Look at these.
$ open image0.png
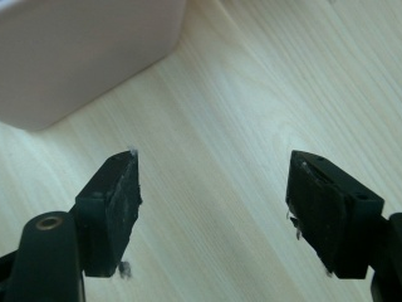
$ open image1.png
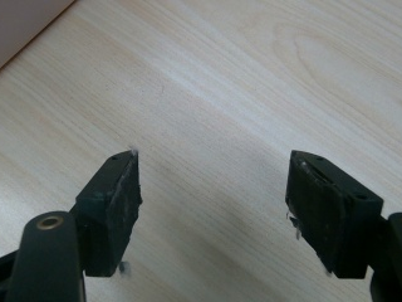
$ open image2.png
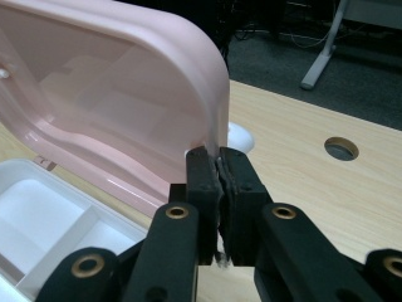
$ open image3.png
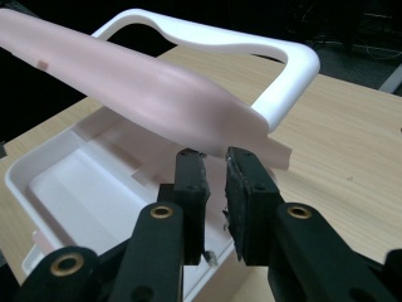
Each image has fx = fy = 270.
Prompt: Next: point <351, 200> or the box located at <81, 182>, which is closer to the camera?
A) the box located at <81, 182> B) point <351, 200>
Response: A

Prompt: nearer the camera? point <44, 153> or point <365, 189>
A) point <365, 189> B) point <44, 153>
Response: B

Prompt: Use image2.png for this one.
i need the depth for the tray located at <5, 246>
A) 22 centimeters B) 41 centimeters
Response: A

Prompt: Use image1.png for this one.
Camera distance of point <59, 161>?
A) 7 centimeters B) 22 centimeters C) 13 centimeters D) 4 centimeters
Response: C

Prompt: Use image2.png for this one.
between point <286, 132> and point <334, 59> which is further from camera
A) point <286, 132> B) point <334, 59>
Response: B

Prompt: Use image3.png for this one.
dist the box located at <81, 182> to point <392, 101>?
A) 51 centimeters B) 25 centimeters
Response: A

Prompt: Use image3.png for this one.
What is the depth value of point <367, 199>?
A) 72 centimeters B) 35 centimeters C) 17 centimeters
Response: B

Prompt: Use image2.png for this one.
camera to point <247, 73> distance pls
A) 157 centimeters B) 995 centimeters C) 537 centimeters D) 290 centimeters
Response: A

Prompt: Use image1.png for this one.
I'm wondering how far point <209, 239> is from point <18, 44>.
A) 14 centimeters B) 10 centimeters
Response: A

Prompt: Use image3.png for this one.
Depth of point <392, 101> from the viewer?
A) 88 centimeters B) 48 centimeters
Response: B

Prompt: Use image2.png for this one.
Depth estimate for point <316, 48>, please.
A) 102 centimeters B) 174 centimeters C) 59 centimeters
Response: B

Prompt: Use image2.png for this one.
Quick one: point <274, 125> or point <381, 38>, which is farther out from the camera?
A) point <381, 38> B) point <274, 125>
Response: A

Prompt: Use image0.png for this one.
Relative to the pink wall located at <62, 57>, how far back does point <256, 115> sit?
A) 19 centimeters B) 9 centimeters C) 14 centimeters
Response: B

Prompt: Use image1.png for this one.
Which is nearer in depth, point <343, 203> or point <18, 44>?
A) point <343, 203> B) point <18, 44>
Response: A

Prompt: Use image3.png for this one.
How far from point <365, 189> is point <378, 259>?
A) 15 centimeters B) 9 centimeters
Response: B

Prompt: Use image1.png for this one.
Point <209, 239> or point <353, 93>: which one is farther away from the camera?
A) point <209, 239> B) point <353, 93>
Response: B

